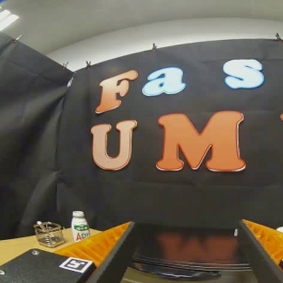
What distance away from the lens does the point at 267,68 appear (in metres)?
0.59

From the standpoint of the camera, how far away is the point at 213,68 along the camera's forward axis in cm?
75.7

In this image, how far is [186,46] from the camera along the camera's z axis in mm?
873

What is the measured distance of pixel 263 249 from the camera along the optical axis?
61 millimetres

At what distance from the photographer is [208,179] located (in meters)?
0.65

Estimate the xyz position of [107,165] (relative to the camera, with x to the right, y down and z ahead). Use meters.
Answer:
(-0.190, 0.131, 0.850)

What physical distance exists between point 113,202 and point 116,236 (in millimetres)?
748

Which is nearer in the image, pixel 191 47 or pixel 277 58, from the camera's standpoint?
pixel 277 58

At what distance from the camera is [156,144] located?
0.79 metres

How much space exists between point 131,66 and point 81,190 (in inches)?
32.47

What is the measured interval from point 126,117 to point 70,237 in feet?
2.22

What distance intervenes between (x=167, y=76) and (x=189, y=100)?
0.719ft

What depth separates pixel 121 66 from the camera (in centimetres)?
101.0

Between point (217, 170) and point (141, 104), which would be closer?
point (217, 170)

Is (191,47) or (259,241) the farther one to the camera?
(191,47)

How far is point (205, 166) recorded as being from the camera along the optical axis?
67.0 centimetres

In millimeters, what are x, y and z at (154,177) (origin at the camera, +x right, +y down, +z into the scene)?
(60, 178, 760)
